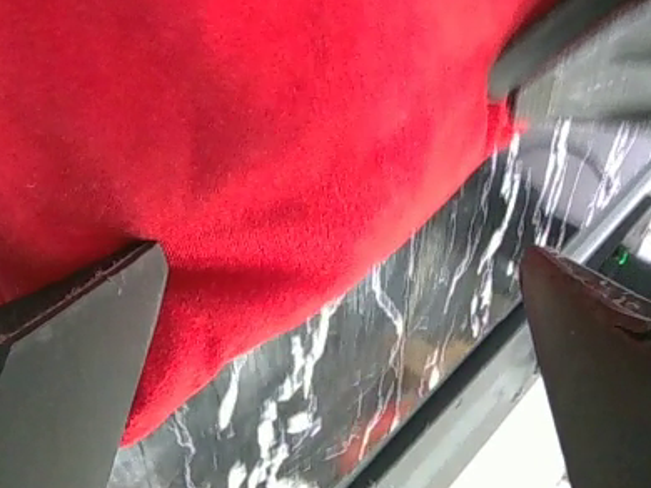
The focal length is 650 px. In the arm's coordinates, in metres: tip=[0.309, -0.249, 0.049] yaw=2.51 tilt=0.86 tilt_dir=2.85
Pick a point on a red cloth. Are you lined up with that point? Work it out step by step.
Red cloth: at (194, 10)
Spot straight below the gripper: (254, 212)
Gap right in the image ≈ -0.006 m
Gap up in the image ≈ 0.052 m
Image right, in the arm's axes = (cos(yaw), sin(yaw)) = (cos(2.51), sin(2.51)) = (-0.807, 0.590)
Image up, in the arm's axes = (-sin(yaw), cos(yaw)) = (-0.590, -0.807)
Move = gap right × image right + gap up × image up = -0.006 × (-0.807, 0.590) + 0.052 × (-0.590, -0.807) = (-0.026, -0.046) m
Goal = tip + move = (0.309, -0.249) + (-0.026, -0.046) = (0.283, -0.295) m
Length of the move = √((-0.026)² + (-0.046)²) = 0.053 m
Lined up (within 0.02 m)? 0.053 ≥ 0.02, so no
